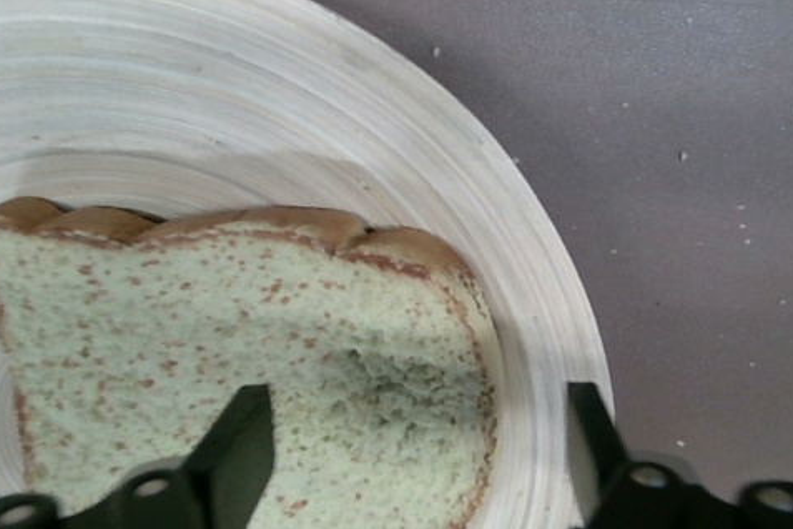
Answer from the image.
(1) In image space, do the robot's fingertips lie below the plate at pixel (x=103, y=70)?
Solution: yes
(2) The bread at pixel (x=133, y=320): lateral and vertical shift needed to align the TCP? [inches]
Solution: left: 3.0 inches, up: 0.7 inches
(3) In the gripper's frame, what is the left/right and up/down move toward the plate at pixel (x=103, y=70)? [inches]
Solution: left: 3.3 inches, up: 3.4 inches
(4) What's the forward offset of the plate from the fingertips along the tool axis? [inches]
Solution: approx. 0.6 inches
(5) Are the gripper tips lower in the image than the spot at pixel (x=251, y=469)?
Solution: no
